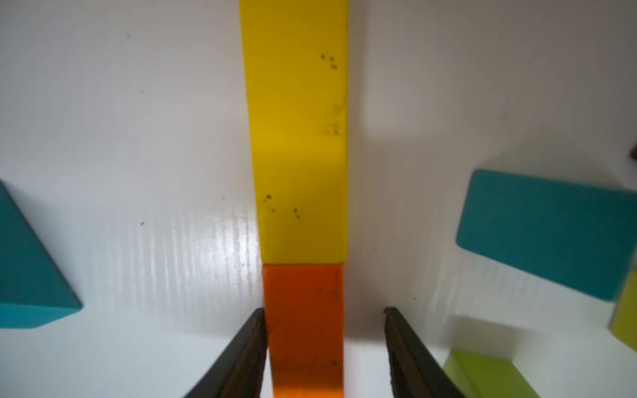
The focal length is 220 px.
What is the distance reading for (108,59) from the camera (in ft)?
0.26

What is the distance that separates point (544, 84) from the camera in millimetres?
79

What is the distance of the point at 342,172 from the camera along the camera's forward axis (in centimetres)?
7.2

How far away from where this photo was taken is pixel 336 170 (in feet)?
0.23

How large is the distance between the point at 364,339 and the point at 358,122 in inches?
3.58

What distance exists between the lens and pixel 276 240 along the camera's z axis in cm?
7.7

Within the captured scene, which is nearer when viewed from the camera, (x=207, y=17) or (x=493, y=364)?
(x=207, y=17)

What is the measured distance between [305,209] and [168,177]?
0.06 m

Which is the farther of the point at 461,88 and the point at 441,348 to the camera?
the point at 441,348

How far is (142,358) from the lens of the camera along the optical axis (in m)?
0.11

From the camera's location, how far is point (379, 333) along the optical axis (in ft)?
0.34

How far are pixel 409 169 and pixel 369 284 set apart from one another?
0.162 ft

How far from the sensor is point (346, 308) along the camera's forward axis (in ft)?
0.33

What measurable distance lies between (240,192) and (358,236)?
0.169ft

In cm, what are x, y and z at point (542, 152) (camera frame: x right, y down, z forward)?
(8.7, -1.7, 8.5)

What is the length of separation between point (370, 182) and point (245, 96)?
0.06 meters

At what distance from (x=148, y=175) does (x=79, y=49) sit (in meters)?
0.04

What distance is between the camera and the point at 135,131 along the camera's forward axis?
8.3 cm

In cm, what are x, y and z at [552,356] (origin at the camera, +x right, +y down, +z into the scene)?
(11.3, 7.1, 10.7)

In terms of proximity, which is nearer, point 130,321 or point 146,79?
point 146,79

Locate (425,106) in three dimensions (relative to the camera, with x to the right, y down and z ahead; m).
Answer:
(0.040, -0.032, 0.082)
